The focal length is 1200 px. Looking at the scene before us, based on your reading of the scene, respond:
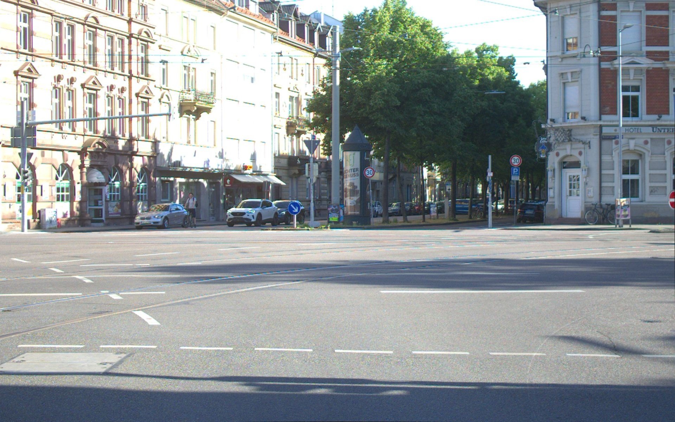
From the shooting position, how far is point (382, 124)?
228 feet

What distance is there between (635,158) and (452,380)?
5050 centimetres

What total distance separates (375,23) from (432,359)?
58810mm

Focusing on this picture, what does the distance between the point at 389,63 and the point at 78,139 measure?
17.6 metres

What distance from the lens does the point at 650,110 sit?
2268 inches

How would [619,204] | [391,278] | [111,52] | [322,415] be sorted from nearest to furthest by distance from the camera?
[322,415], [391,278], [619,204], [111,52]

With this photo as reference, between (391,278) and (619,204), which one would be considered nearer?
(391,278)

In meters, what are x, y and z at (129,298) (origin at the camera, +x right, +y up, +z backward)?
(-2.67, -1.18, -15.61)

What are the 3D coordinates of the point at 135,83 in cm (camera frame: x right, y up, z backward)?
(-1210, 740, -7286)

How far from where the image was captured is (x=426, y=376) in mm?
9684

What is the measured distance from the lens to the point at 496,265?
74.2 ft

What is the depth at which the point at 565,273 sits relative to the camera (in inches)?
813

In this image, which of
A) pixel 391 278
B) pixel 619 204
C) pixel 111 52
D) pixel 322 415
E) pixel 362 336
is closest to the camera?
pixel 322 415

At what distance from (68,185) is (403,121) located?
1883cm

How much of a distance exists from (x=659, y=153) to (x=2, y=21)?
32.4 m

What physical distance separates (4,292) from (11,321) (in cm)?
412

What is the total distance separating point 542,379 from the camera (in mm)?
9549

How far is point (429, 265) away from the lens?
73.7 feet

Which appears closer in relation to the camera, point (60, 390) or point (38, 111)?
point (60, 390)

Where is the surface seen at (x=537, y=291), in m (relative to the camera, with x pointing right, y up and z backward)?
(2.89, -1.21, -17.27)

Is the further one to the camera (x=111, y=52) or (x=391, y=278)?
(x=111, y=52)

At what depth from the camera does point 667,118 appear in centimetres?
5740

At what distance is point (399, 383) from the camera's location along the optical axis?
30.3 ft
